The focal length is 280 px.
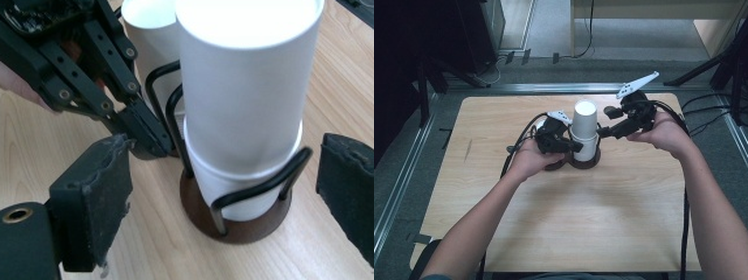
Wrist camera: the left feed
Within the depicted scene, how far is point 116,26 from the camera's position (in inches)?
7.06

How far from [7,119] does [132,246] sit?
0.244m

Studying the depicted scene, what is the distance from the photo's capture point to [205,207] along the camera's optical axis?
267mm

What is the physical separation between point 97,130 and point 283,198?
22.4 centimetres

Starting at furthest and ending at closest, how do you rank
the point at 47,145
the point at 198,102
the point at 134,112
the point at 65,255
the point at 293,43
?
the point at 47,145 > the point at 134,112 > the point at 198,102 > the point at 293,43 > the point at 65,255

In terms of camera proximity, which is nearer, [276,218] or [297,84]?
[297,84]

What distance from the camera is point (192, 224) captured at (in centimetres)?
27.3

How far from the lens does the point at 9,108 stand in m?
0.384

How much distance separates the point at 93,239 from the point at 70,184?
15 mm

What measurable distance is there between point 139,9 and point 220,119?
118 millimetres

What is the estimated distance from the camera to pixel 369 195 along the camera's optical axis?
71 millimetres

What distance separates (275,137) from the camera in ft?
0.470

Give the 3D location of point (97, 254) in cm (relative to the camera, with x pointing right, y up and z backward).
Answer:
(-2.3, -2.9, -7.4)

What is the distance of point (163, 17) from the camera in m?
0.196

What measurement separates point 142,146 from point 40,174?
206mm

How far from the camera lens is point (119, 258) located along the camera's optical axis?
0.885 feet

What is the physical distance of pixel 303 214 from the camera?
0.856 ft

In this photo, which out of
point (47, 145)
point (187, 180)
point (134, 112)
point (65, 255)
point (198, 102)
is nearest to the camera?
point (65, 255)

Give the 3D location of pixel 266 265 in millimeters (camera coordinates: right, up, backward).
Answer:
(70, -110, -246)

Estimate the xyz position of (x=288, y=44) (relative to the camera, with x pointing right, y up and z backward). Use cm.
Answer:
(3.8, 3.6, -10.4)

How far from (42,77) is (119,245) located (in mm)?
181

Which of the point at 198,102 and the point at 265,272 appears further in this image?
the point at 265,272

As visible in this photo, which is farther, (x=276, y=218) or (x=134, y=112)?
(x=276, y=218)
